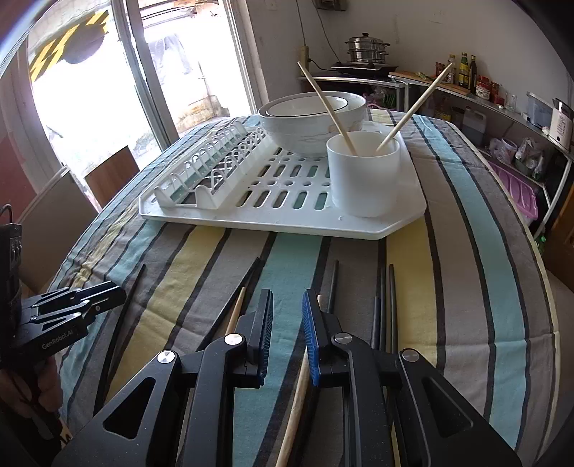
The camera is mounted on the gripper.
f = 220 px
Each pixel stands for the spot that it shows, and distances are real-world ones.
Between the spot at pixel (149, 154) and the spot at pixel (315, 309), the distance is 133.1 centimeters.
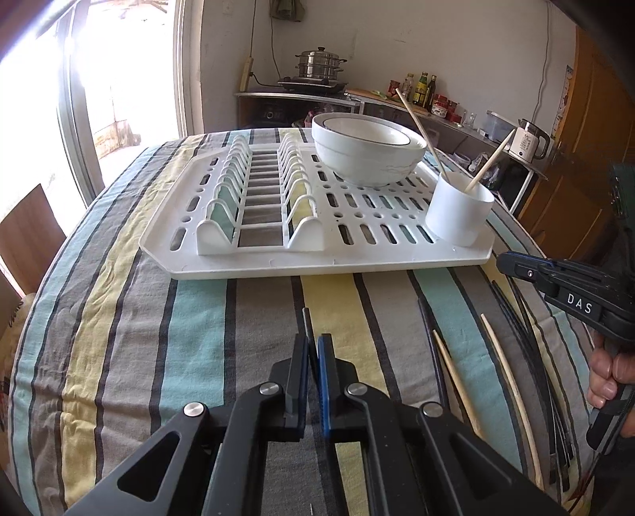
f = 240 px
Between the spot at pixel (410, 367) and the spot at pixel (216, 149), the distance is 41.6 centimeters.
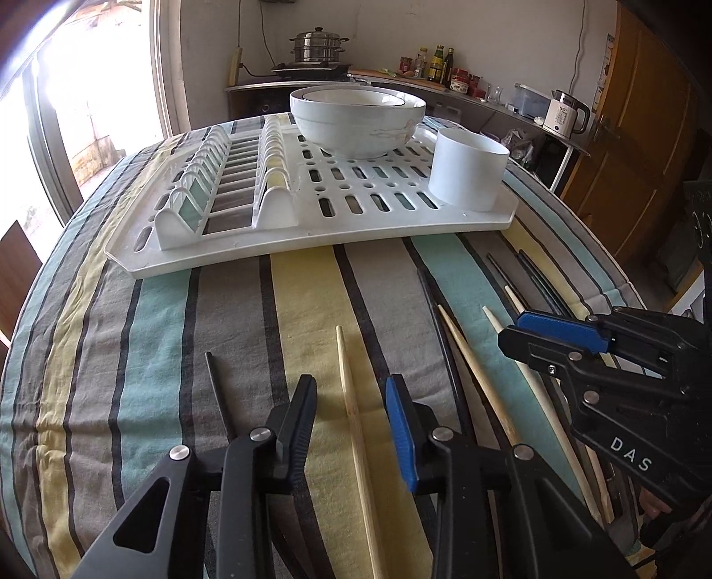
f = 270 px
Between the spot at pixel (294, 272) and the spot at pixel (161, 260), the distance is 10.1 centimeters.
